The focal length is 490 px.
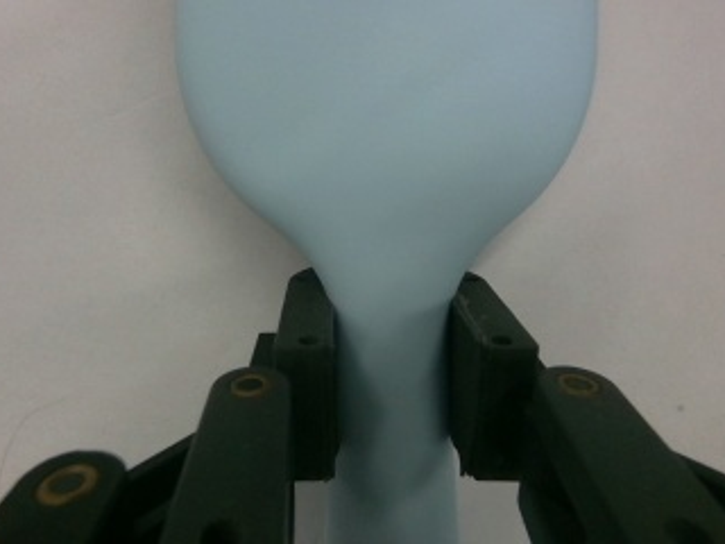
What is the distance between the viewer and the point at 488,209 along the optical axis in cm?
8.3

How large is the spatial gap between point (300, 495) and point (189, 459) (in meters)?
0.049

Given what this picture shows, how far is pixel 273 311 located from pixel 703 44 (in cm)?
13.4

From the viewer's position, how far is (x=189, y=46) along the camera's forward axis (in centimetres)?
7.6

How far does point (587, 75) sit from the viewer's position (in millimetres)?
83

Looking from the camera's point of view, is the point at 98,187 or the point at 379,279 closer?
the point at 379,279

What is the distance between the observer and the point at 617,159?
0.130 meters

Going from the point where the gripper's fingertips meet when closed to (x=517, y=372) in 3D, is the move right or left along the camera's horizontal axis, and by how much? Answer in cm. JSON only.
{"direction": "right", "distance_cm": 1.8}

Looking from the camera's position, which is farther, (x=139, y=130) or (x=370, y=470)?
(x=139, y=130)

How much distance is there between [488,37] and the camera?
2.99 inches

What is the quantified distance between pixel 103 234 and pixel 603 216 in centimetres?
12.4

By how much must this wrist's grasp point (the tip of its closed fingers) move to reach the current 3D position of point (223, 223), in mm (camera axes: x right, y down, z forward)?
(-38, -19, 2)

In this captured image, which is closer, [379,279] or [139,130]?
[379,279]

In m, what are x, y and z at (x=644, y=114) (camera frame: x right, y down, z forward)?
(0.074, -0.041, 0.132)

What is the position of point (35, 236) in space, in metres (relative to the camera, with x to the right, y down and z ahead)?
(-0.076, -0.008, 0.110)

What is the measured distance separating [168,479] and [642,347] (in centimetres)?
11.7

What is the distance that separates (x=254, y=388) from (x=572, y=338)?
0.089 meters

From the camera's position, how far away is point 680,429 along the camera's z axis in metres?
0.129

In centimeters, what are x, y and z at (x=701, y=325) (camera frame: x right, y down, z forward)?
(8.8, 1.4, 13.1)

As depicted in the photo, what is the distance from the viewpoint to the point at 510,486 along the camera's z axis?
0.112 metres

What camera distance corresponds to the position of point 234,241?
0.380ft

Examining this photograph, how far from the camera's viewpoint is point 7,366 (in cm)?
10.8

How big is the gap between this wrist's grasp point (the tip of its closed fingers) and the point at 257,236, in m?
0.034

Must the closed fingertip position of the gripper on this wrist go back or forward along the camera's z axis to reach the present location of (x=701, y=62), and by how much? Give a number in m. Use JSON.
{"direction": "forward", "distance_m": 0.021}

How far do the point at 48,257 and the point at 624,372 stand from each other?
0.143 m
